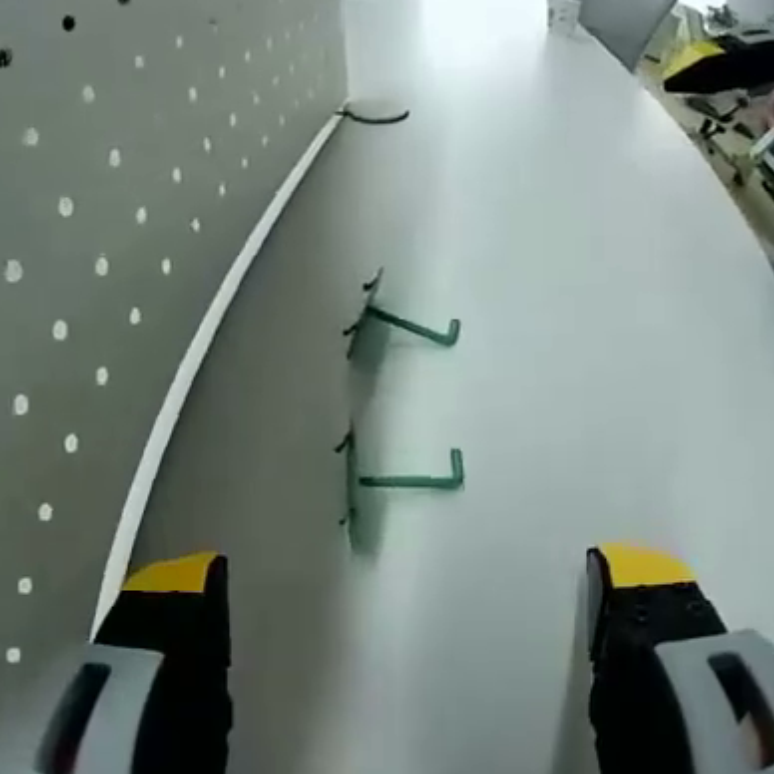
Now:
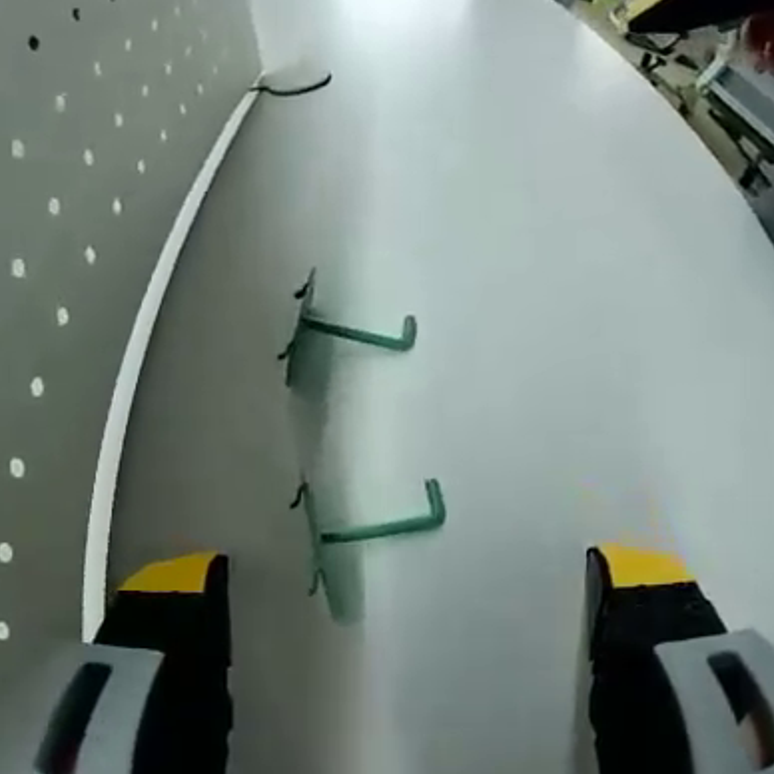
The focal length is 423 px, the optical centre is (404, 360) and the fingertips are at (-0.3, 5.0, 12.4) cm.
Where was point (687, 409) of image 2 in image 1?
[692, 434]
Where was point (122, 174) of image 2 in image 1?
[203, 195]
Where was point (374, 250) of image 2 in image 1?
[433, 263]
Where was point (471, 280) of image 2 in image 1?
[514, 297]
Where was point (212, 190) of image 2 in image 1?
[286, 212]
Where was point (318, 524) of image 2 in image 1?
[355, 470]
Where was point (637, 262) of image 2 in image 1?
[660, 303]
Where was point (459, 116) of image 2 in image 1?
[521, 161]
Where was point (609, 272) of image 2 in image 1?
[634, 307]
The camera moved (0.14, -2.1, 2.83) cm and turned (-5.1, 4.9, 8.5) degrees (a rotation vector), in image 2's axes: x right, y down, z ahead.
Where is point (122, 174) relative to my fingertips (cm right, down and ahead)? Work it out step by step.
In image 1: (203, 195)
Lens distortion: too large to triangulate
Estimated depth ≈ 13.0 cm
Right of the camera ≈ -11.3 cm
Down from the camera ≈ -7.5 cm
Offset = (right, down, depth) - fingertips = (-11.3, -7.5, 13.0) - (-0.3, 5.0, 12.4) = (-11.0, -12.5, 0.6) cm
Between the fingers? no
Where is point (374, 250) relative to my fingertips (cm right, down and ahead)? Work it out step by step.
In image 1: (433, 263)
Lens distortion: small
Without the rotation = (433, 263) rotated by (5.1, -4.9, -8.5) degrees = (379, 222)
Disparity in y = 222 - 250 = -28 px
Pixels from centre = 222 - 360 = -138 px
Depth = (focal length × move down - pixels from centre × move ahead) / disparity = (423 × (-2.1) - (-138) × 2.83) / (-28) = (-888.3 - (-390.54)) / (-28) = -497.76 / (-28) = 17.8 cm
Right of the camera = (x - centre x) × depth / focal length = (374 - 404) × 17.8 / 423 = -1.3 cm
Down from the camera = (y - centre y) × depth / focal length = (250 - 360) × 17.8 / 423 = -4.6 cm
Offset = (right, down, depth) - fingertips = (-1.3, -4.6, 17.8) - (-0.3, 5.0, 12.4) = (-1.0, -9.6, 5.4) cm
Between the fingers? no
